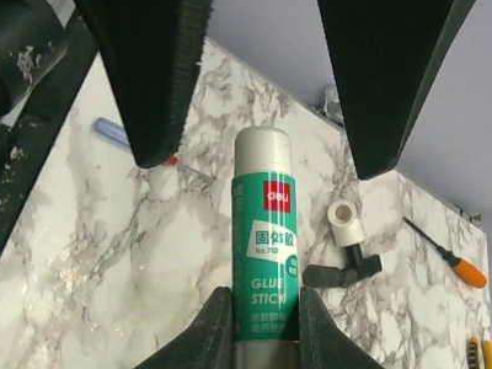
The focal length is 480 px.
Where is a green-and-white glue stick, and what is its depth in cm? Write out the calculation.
Pixel: (265, 186)
Edge pixels: (233, 257), (297, 256)
Size in pixels = √((297 − 233)² + (257 − 256)²) = 64 px
Actual size ≈ 1.8 cm
Depth = focal length × actual size / size in pixels = 480 × 1.8 / 64 = 13.5 cm
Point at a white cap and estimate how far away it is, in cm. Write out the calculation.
Pixel: (261, 145)
Edge pixels: (234, 151), (291, 149)
Size in pixels = √((291 − 234)² + (151 − 149)²) = 57 px
Actual size ≈ 1.7 cm
Depth = focal length × actual size / size in pixels = 480 × 1.7 / 57 = 14.3 cm
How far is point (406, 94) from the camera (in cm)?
13.5
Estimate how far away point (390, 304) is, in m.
0.656
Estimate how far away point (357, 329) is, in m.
0.605
